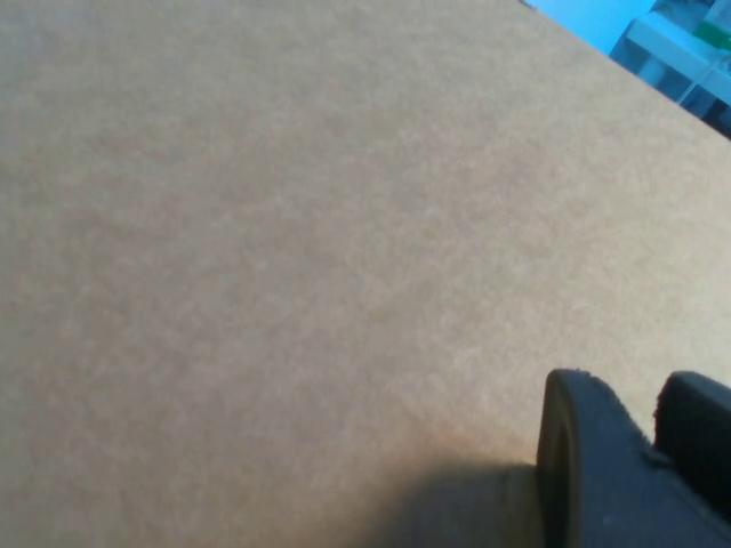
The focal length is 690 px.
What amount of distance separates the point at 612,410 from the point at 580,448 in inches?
0.67

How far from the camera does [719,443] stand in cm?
9.3

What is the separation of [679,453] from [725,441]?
12mm

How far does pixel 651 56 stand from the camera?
110.5 centimetres

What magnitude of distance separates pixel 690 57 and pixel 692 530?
3.734ft

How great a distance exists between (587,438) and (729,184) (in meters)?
0.131

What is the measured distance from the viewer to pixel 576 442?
3.31 inches

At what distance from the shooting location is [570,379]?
0.111m

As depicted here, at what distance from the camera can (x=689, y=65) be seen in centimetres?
103.8

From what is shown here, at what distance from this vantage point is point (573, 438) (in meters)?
0.085

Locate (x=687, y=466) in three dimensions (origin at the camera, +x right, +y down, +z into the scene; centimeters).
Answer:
(4.7, 2.6, 10.0)

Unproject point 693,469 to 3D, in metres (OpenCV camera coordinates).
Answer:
(0.047, 0.027, 0.099)

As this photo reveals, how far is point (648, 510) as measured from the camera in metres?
0.062

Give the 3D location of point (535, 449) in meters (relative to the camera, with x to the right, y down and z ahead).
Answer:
(0.029, 0.027, 0.114)

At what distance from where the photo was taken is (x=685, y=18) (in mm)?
1096

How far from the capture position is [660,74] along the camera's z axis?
1.125 m
